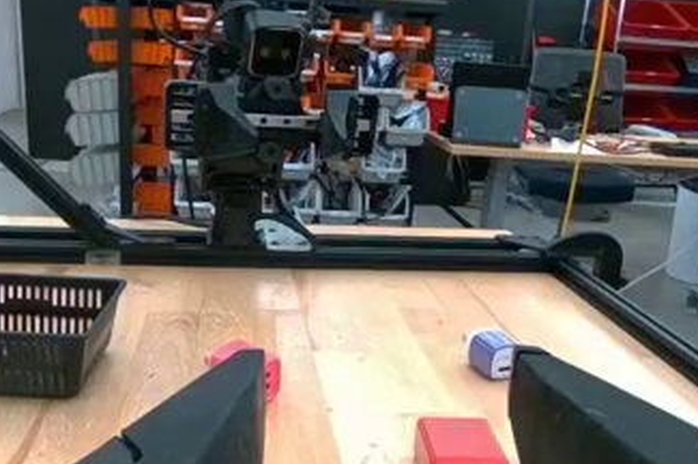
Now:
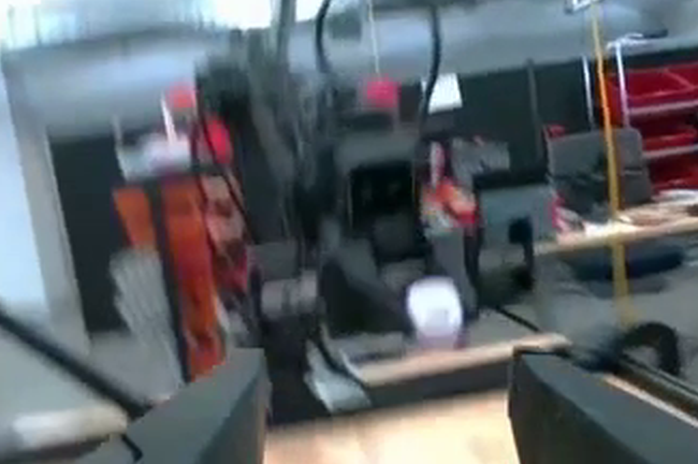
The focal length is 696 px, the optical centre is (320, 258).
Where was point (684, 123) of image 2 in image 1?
[669, 62]
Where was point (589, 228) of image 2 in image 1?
[555, 143]
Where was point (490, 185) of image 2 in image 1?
[468, 80]
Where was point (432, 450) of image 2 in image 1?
[366, 309]
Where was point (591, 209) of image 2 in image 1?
[560, 126]
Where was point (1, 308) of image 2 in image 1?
out of view
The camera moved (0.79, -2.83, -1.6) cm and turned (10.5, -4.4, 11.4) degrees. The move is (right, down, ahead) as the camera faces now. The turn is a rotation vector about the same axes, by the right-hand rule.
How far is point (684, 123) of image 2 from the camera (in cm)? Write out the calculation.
Same point in image 1: (669, 62)
Lens distortion: small
With the camera's turn undone = (669, 62) rotated by (-10.5, 4.4, -11.4) degrees = (688, 119)
Disparity in x = 688 − 684 = 4 px, too small to triangulate
Estimated depth ≈ 413.2 cm
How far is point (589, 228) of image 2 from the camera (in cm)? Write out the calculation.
Same point in image 1: (555, 143)
Lens distortion: small
With the camera's turn undone = (555, 143) rotated by (-10.5, 4.4, -11.4) degrees = (595, 220)
Disparity in y = 220 − 228 = -8 px, too small to triangulate
Estimated depth ≈ 242.2 cm
